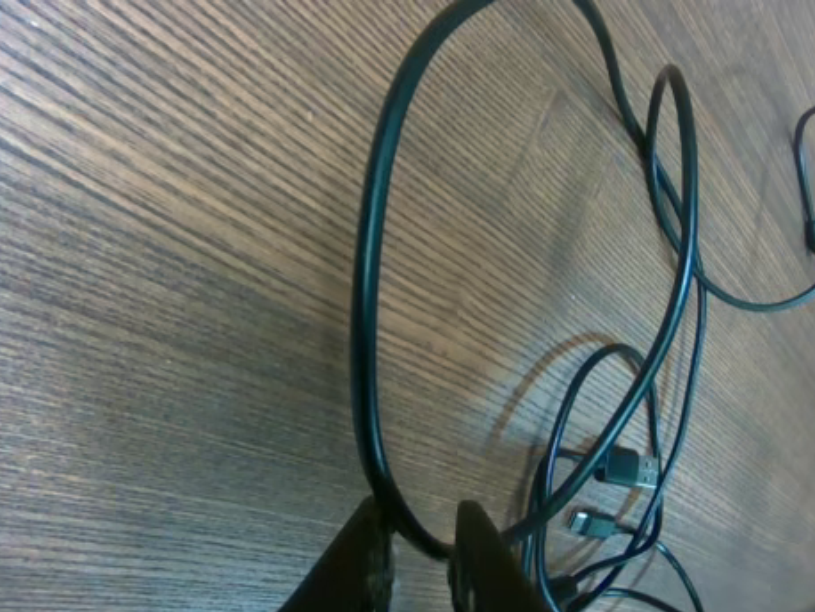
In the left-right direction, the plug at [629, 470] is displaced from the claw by 8 cm right.
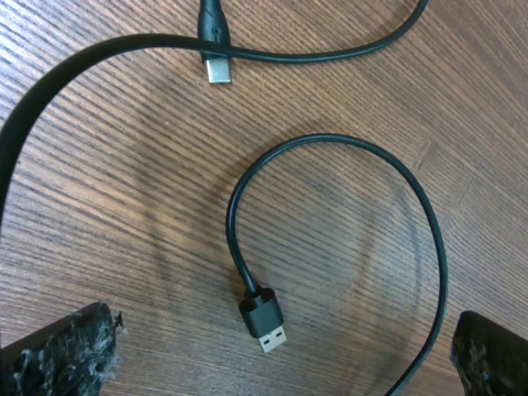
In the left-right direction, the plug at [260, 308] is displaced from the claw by 1 cm left.
